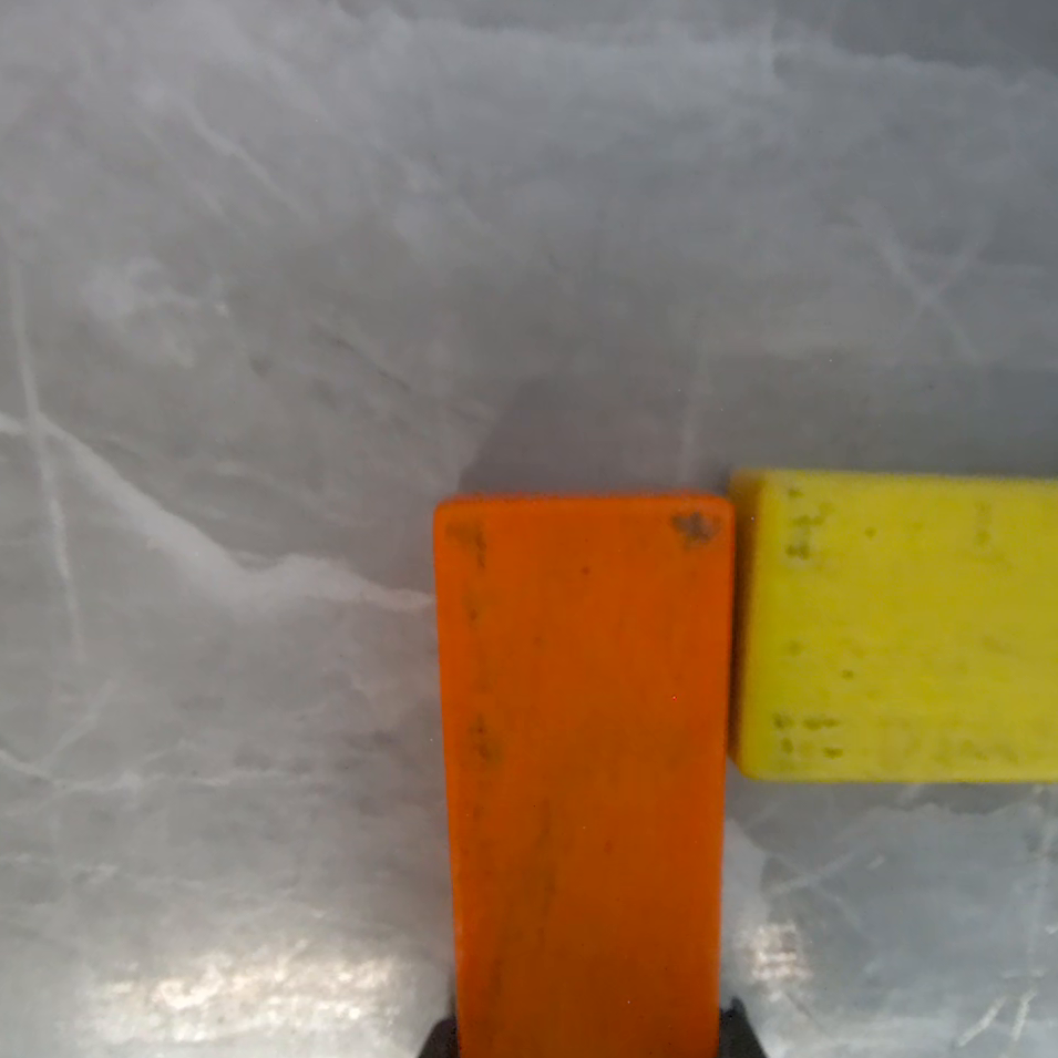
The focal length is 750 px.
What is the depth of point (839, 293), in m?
0.081
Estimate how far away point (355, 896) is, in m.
0.092
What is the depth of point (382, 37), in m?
0.073
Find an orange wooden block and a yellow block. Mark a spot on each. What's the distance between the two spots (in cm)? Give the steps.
Orange wooden block: pixel (578, 586), depth ≈ 7.2 cm
Yellow block: pixel (977, 628), depth ≈ 7.5 cm
Gap in the image plane ≈ 4.0 cm
Depth gap = 7.5 − 7.2 = 0.3 cm
Distance = √(gap in the image plane² + depth gap²) = √(4.0² + 0.3²) = 4.0 cm
